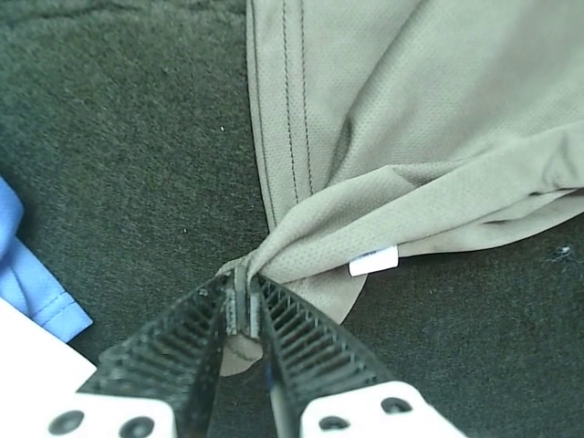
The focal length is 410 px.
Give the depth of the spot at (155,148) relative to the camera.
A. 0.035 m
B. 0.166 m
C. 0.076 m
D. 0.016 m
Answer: B.
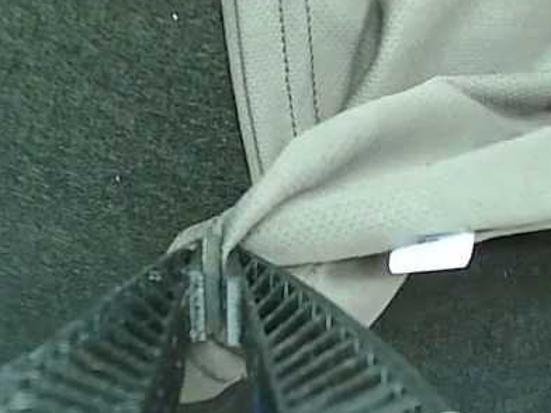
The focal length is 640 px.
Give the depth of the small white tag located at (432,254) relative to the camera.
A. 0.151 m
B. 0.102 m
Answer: A.
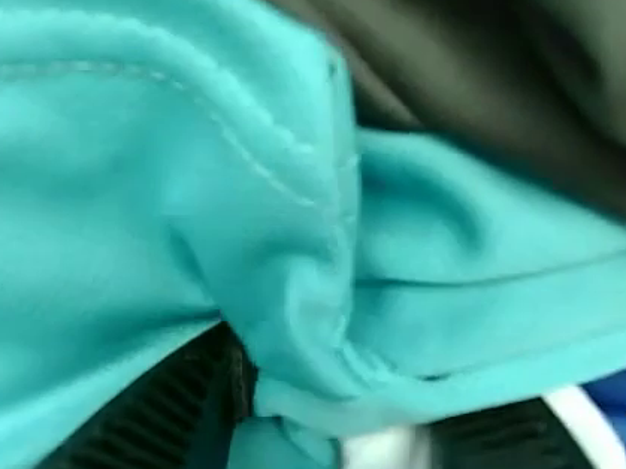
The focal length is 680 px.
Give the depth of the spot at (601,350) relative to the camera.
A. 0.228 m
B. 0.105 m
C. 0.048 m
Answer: B.
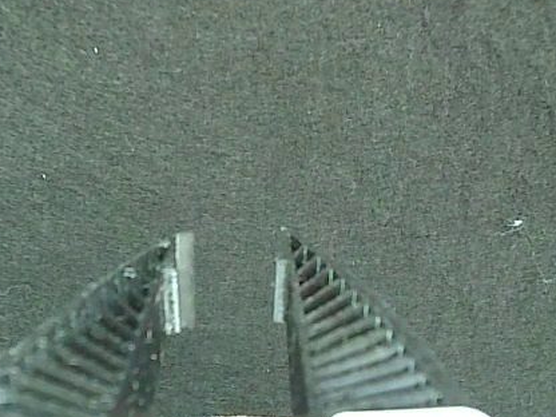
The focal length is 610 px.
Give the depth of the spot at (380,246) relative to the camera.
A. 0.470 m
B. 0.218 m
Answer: B.
